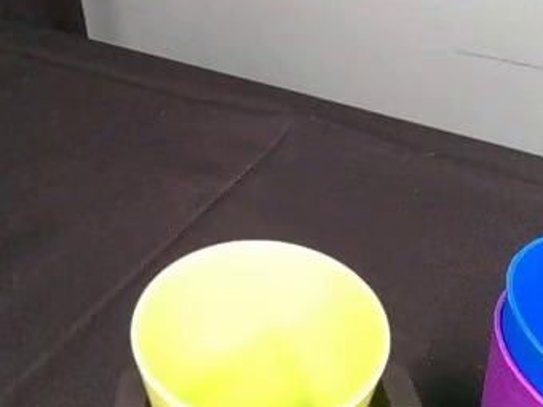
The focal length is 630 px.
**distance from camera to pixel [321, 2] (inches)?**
27.3

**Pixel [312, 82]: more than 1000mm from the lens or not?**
No.

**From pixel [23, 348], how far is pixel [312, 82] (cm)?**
55.8

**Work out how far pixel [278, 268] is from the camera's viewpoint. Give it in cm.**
18.4

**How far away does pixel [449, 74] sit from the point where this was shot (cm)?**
65.8

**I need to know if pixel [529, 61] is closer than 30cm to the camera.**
No.

